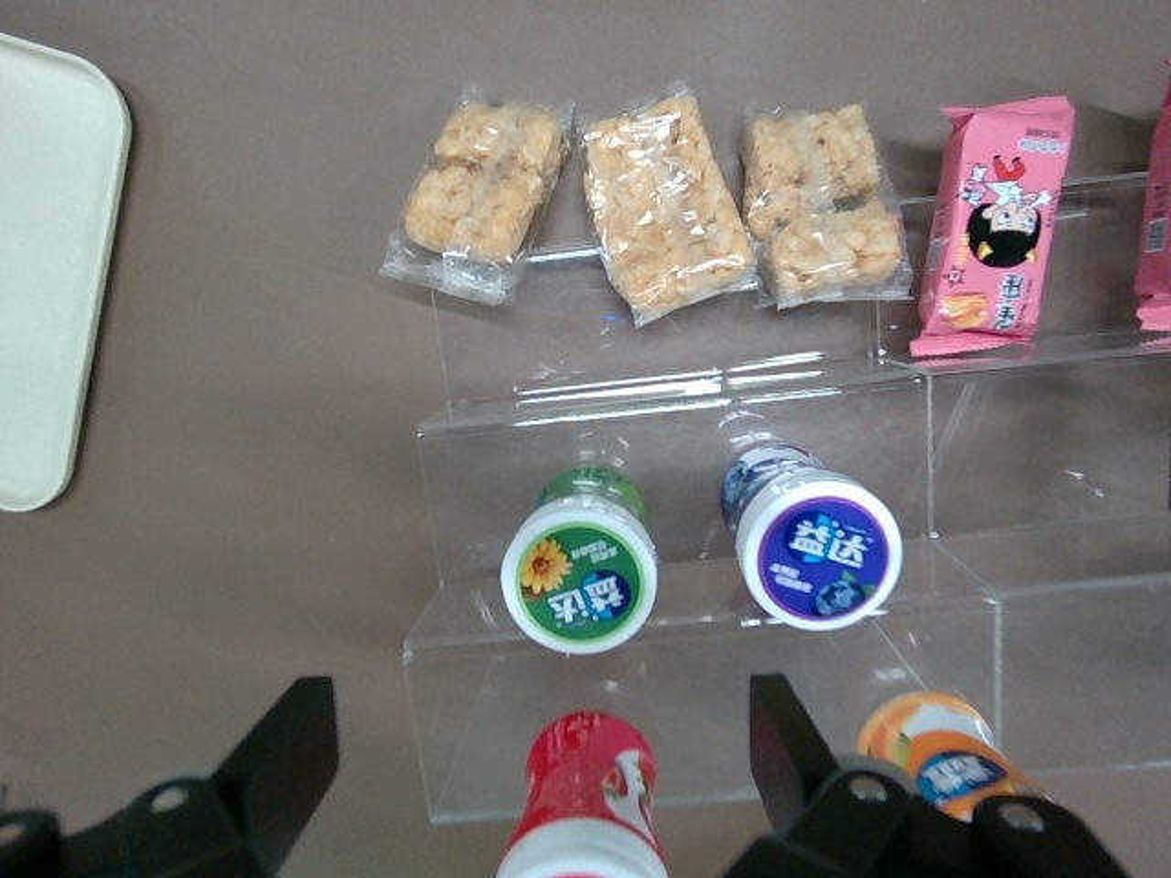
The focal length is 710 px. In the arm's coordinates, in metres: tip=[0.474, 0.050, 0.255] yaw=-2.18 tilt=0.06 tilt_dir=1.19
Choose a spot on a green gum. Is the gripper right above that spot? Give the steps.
Green gum: at (579, 569)
Going straight down, the gripper lands at: (582, 554)
Error right in the picture: about -0.002 m
Error up in the picture: about -0.006 m
Picture right, in the arm's axes = (cos(yaw), sin(yaw)) = (cos(-2.18), sin(-2.18)) = (-0.572, -0.820)
Picture up, in the arm's axes = (-sin(yaw), cos(yaw)) = (0.820, -0.572)
Move = error right * picture right + error up * picture up = -0.002 * (-0.572, -0.820) + (-0.006) * (0.820, -0.572) = (-0.004, 0.005) m
New position = tip + move = (0.474, 0.050) + (-0.004, 0.005) = (0.470, 0.055) m
Distance to move = sqrt((-0.004)^2 + 0.005^2) = 0.006 m
Lined up (within 0.02 m)? 0.006 < 0.02, so yes
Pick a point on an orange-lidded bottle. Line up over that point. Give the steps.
Orange-lidded bottle: at (939, 758)
Going straight down, the gripper lands at: (582, 554)
Error right in the picture: about 0.120 m
Error up in the picture: about -0.067 m
Picture right, in the arm's axes = (cos(yaw), sin(yaw)) = (cos(-2.18), sin(-2.18)) = (-0.572, -0.820)
Picture up, in the arm's axes = (-sin(yaw), cos(yaw)) = (0.820, -0.572)
Move = error right * picture right + error up * picture up = 0.120 * (-0.572, -0.820) + (-0.067) * (0.820, -0.572) = (-0.124, -0.060) m
New position = tip + move = (0.474, 0.050) + (-0.124, -0.060) = (0.350, -0.010) m
Distance to move = sqrt((-0.124)^2 + (-0.060)^2) = 0.138 m
Lined up to begin with (within 0.02 m)? 0.138 >= 0.02, so no
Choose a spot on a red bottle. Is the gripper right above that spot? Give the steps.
Red bottle: at (582, 796)
Going straight down, the gripper lands at: (582, 554)
Error right in the picture: about 0.000 m
Error up in the picture: about -0.074 m
Picture right, in the arm's axes = (cos(yaw), sin(yaw)) = (cos(-2.18), sin(-2.18)) = (-0.572, -0.820)
Picture up, in the arm's axes = (-sin(yaw), cos(yaw)) = (0.820, -0.572)
Move = error right * picture right + error up * picture up = 0.000 * (-0.572, -0.820) + (-0.074) * (0.820, -0.572) = (-0.061, 0.042) m
New position = tip + move = (0.474, 0.050) + (-0.061, 0.042) = (0.413, 0.092) m
Distance to move = sqrt((-0.061)^2 + 0.042^2) = 0.074 m
Lined up (within 0.02 m)? 0.074 >= 0.02, so no
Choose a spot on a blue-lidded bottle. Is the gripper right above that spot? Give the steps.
Blue-lidded bottle: at (815, 546)
Going straight down, the gripper lands at: (582, 554)
Error right in the picture: about 0.080 m
Error up in the picture: about 0.002 m
Picture right, in the arm's axes = (cos(yaw), sin(yaw)) = (cos(-2.18), sin(-2.18)) = (-0.572, -0.820)
Picture up, in the arm's axes = (-sin(yaw), cos(yaw)) = (0.820, -0.572)
Move = error right * picture right + error up * picture up = 0.080 * (-0.572, -0.820) + 0.002 * (0.820, -0.572) = (-0.044, -0.067) m
New position = tip + move = (0.474, 0.050) + (-0.044, -0.067) = (0.430, -0.017) m
Distance to move = sqrt((-0.044)^2 + (-0.067)^2) = 0.080 m
Lined up (within 0.02 m)? 0.080 >= 0.02, so no
